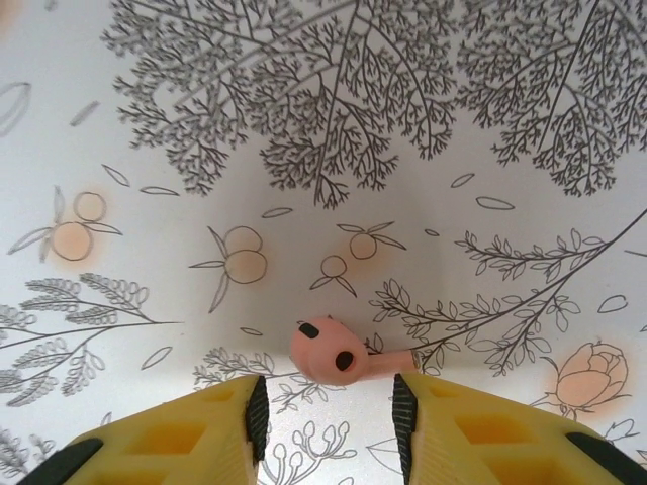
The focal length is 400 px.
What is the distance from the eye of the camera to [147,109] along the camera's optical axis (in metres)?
0.10

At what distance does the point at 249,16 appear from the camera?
0.09 metres

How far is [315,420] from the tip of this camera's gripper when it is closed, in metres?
0.02

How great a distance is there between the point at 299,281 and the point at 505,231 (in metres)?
0.05

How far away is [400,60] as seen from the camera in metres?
0.09

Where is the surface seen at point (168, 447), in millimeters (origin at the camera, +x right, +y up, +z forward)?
(-29, -38, 72)

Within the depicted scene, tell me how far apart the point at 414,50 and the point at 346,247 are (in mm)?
49

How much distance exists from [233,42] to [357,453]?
111 mm

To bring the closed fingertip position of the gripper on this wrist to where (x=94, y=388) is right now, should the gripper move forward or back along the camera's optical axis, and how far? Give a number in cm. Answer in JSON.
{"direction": "forward", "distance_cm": 1.8}

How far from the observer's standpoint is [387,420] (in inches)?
4.18

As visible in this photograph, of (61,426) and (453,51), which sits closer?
(453,51)

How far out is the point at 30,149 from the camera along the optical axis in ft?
0.33

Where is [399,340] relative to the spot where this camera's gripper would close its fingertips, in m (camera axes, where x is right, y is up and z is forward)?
(0.018, 0.010, 0.009)

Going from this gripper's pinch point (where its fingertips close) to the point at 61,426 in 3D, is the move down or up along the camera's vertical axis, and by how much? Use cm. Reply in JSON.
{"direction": "down", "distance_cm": 1.9}

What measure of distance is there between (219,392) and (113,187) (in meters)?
0.06

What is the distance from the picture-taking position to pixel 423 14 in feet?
0.29

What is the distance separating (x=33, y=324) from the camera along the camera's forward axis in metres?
0.11

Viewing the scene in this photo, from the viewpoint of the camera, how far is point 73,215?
0.10 metres

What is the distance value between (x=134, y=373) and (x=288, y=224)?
0.201 ft

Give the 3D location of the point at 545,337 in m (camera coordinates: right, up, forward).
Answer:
(0.055, -0.024, 0.099)

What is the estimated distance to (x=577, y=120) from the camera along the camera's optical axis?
0.09 m

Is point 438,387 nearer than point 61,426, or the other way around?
point 438,387

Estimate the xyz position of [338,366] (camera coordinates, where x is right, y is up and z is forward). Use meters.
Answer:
(0.003, -0.029, 0.092)

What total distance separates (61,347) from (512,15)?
0.471 feet

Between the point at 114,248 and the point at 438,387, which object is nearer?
the point at 438,387
